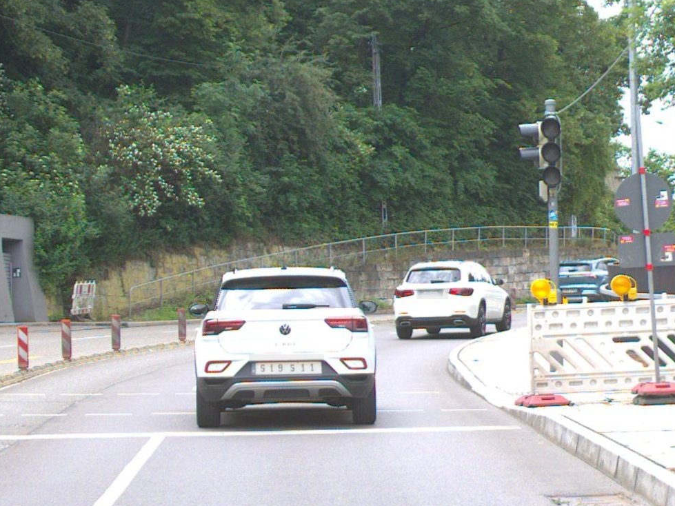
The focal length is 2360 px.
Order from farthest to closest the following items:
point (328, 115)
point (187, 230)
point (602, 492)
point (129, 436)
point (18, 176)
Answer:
point (328, 115) > point (187, 230) > point (18, 176) > point (129, 436) > point (602, 492)

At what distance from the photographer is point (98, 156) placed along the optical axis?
65935 millimetres

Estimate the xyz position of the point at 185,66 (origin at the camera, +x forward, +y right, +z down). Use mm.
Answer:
(76132, -4846, -5932)

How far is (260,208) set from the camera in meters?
72.7

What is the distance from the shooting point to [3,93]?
219 ft

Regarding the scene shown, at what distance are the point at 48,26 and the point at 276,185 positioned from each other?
9704 mm

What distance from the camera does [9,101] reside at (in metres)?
66.8

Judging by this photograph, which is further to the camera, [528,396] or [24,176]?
[24,176]

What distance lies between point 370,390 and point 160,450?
2.57m

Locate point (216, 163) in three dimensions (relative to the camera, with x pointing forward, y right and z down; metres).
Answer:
(69.88, -3.55, -2.61)

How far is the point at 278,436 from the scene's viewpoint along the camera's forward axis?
22128 mm

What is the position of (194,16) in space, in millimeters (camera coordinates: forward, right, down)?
(75236, -4535, -7431)

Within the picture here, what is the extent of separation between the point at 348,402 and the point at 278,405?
29.4 inches

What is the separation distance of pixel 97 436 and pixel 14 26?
52.3 m

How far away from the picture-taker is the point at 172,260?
228ft

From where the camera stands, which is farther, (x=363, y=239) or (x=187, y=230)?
(x=363, y=239)

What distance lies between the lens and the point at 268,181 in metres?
73.3

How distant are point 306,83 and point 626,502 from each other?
59809 mm

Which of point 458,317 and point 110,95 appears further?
point 110,95

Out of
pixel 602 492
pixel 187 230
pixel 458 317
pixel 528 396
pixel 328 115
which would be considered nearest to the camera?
pixel 602 492

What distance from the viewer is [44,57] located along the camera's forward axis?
73.0 metres

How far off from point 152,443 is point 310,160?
53843mm

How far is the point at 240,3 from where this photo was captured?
76.5m
